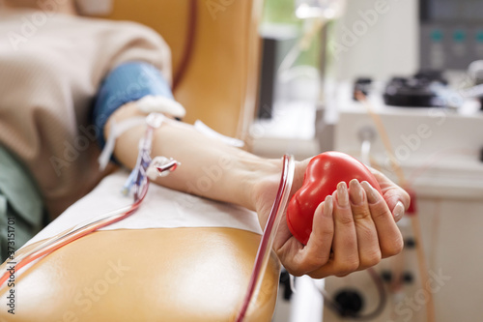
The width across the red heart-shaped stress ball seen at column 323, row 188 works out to 7 cm.
